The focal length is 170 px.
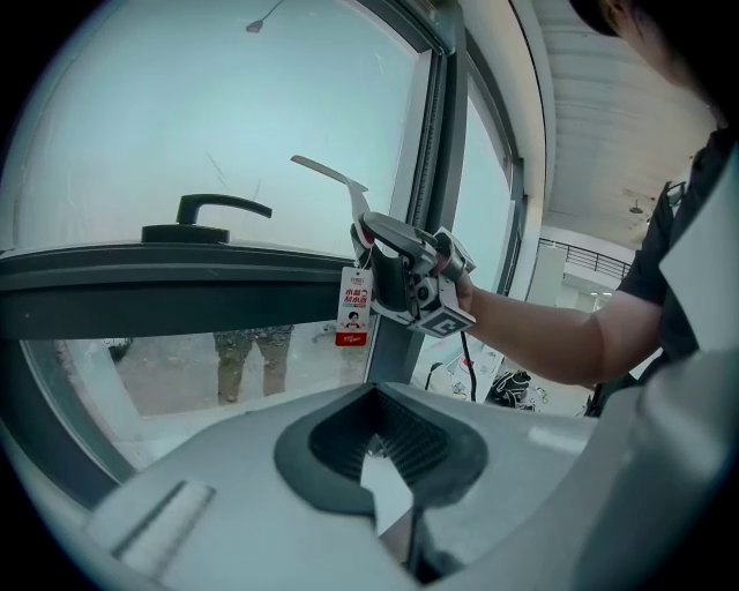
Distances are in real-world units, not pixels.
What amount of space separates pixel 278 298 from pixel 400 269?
0.571 feet

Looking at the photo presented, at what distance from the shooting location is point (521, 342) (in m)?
0.196

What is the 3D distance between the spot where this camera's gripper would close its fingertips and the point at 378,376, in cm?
48.8

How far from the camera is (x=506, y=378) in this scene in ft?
5.317

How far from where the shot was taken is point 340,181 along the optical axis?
290mm

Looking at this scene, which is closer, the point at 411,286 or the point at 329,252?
the point at 411,286

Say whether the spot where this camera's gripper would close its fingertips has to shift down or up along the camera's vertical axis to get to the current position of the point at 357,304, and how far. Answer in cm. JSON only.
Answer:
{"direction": "up", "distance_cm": 4.6}

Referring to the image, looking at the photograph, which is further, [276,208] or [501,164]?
[501,164]

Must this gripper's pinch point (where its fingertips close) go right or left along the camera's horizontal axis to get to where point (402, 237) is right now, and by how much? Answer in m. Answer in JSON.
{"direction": "right", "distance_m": 0.028}

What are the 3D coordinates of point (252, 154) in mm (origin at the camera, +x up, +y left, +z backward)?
(213, 177, -183)

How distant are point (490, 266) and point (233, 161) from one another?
1608mm

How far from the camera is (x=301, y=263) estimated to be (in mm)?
246

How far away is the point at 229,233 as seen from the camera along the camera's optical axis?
18.5 centimetres

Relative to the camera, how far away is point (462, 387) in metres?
1.002

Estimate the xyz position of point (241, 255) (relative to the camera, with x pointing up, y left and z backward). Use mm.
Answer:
(54, 164, -187)

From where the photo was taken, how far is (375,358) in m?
0.539

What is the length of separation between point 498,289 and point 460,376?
1.192m

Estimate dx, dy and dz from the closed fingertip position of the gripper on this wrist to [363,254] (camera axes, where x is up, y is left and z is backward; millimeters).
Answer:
(109, 19, -108)

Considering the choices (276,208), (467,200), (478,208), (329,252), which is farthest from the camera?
(478,208)

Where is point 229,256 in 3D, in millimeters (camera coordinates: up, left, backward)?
(51, 174, -175)

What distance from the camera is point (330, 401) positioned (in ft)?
0.265

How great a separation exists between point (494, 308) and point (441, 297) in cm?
10.2

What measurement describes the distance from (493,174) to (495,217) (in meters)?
0.328

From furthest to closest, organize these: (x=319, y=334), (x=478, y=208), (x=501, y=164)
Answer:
(x=501, y=164)
(x=478, y=208)
(x=319, y=334)

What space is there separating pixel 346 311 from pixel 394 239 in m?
0.103

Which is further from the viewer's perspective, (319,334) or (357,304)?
(319,334)

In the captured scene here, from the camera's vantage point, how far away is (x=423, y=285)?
0.203 m
